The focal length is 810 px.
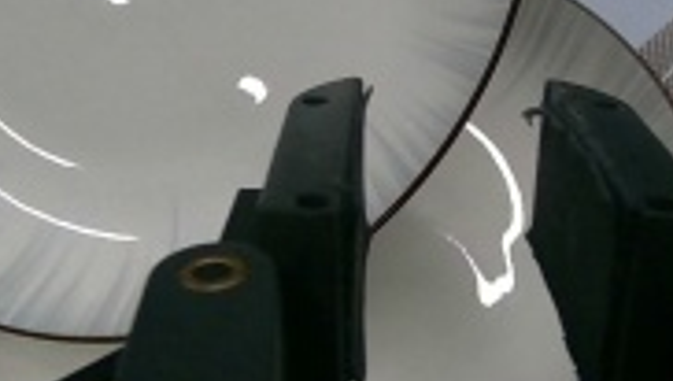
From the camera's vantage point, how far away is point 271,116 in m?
0.166

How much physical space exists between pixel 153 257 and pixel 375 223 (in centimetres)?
5.3

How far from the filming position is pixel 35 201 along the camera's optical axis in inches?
6.93

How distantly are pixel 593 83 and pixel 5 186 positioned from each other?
0.446 feet

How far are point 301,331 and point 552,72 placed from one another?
14.0cm

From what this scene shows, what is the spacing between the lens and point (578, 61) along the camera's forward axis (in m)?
0.192

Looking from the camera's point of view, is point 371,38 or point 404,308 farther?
point 404,308

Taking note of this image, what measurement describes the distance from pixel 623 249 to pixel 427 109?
0.073 meters

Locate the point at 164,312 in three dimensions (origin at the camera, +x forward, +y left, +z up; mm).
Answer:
(67, 14, -10)

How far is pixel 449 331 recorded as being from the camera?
18.2 centimetres

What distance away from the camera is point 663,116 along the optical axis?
173mm

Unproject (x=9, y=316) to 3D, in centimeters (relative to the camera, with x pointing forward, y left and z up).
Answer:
(16.5, 6.4, -2.4)

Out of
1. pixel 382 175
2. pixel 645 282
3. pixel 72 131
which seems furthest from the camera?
pixel 72 131

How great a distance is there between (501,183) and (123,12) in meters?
0.097

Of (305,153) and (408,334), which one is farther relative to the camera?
(408,334)

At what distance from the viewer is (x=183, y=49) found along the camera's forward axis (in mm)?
173

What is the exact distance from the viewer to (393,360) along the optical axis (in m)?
0.181

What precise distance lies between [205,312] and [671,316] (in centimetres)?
4.2

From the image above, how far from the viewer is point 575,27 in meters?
0.193

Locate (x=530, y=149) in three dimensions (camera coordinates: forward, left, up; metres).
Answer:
(0.197, -0.048, 0.010)

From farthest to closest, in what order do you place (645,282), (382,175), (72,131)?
(72,131) → (382,175) → (645,282)

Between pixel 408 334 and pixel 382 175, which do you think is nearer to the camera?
pixel 382 175

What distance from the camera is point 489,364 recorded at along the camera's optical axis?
17.3 centimetres
